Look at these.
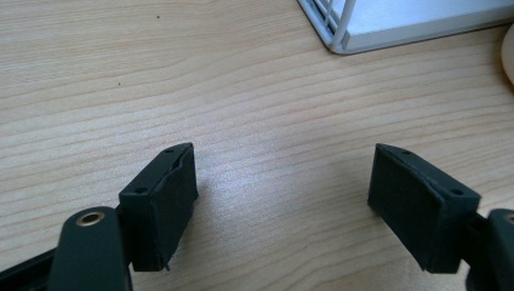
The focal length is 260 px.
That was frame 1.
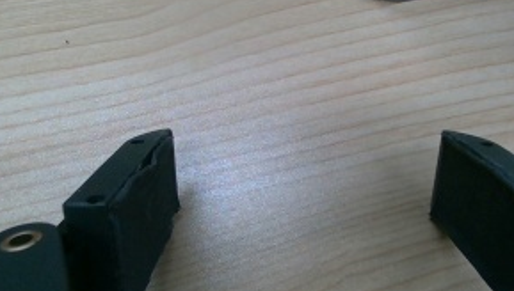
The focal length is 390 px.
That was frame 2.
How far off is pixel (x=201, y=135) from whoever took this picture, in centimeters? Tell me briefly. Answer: Depth: 11.7 centimeters.
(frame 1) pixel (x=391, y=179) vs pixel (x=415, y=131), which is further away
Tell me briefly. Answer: Pixel (x=415, y=131) is the farther one.
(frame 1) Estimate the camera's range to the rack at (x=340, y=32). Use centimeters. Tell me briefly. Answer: That's 13.2 centimeters.
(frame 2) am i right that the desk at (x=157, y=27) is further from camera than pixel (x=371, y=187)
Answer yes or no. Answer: yes
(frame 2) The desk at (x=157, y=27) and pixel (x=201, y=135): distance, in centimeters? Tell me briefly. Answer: 4.8 centimeters
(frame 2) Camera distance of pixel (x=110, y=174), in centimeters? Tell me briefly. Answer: Estimated at 7.1 centimeters.
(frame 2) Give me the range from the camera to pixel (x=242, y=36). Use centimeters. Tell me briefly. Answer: Its depth is about 13.5 centimeters.
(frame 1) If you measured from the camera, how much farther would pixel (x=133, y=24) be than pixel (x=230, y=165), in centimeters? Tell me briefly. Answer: My estimate is 4.5 centimeters.
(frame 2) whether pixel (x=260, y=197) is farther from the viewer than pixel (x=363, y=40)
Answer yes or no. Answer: no
